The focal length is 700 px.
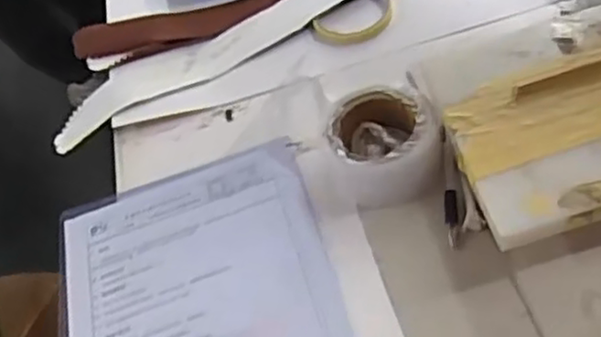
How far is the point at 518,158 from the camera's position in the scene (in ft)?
1.67

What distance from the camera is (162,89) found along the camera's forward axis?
0.73m

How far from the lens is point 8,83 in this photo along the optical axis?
6.291ft

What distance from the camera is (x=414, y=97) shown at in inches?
23.28

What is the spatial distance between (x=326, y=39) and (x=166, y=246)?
0.874 feet

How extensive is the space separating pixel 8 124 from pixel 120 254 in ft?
4.78

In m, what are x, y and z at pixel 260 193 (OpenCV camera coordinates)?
(-0.034, 0.021, 0.627)

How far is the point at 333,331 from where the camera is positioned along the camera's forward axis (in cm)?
53.1

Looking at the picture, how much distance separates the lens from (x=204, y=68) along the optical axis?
0.74 meters

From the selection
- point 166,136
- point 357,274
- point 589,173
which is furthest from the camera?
point 166,136

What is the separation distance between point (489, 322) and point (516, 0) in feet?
1.20

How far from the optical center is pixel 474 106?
1.801ft

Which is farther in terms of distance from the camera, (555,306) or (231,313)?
(231,313)

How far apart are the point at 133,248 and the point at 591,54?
1.376 ft

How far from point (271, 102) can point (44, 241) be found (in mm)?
1414

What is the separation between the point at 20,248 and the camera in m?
1.92

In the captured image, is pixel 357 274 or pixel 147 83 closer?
pixel 357 274

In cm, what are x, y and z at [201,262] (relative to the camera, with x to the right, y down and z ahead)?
(-8.1, 7.8, 59.9)

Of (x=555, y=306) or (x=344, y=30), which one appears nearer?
(x=555, y=306)

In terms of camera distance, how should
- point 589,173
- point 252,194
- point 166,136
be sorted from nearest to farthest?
1. point 589,173
2. point 252,194
3. point 166,136

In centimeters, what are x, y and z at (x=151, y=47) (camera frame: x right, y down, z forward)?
(-15.5, -12.8, 75.8)

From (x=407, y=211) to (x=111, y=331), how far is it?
25.3 cm

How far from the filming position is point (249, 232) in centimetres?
60.7
